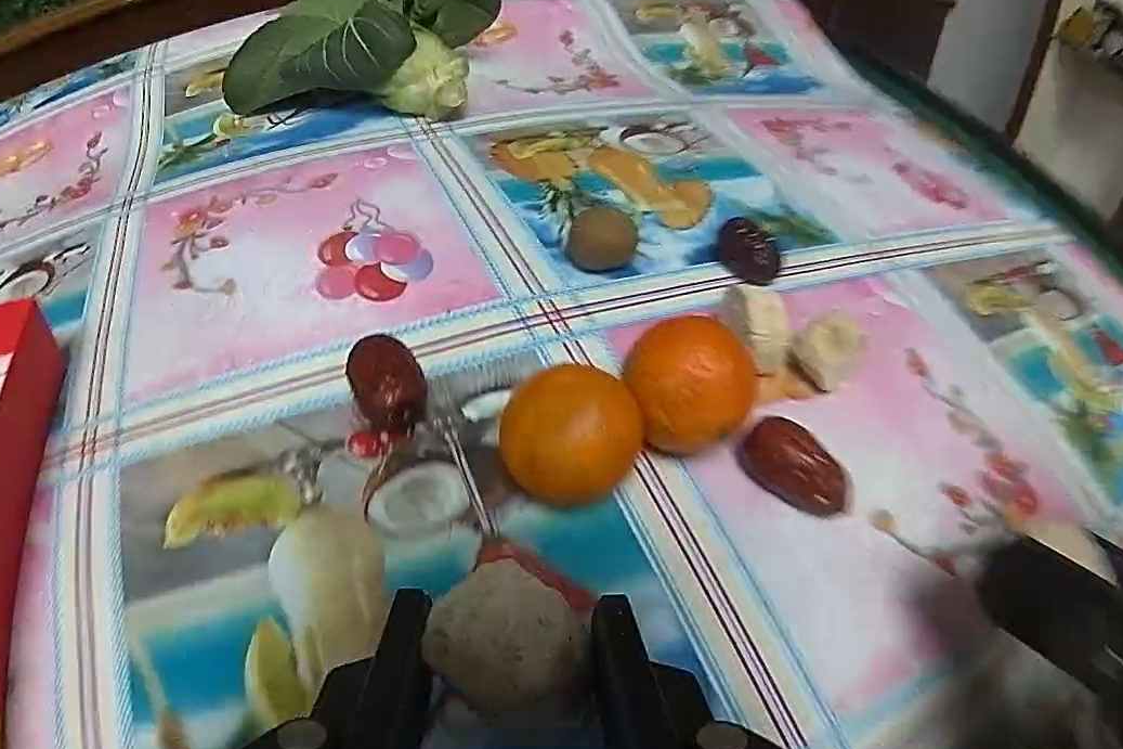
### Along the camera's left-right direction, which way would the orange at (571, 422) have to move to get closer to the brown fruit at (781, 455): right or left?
Right

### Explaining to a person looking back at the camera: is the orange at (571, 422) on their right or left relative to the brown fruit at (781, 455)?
Right

